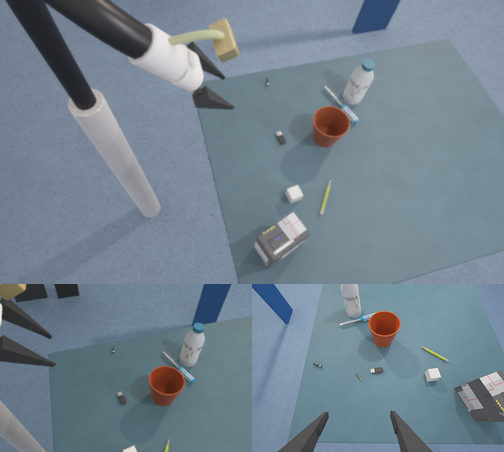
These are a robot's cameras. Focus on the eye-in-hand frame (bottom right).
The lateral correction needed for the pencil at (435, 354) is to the right.
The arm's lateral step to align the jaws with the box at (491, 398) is 10 inches to the right.
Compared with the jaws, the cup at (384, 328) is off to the right.
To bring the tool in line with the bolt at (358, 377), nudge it left.
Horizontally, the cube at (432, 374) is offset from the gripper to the right.
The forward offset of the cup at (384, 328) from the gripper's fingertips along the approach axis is 12 inches.
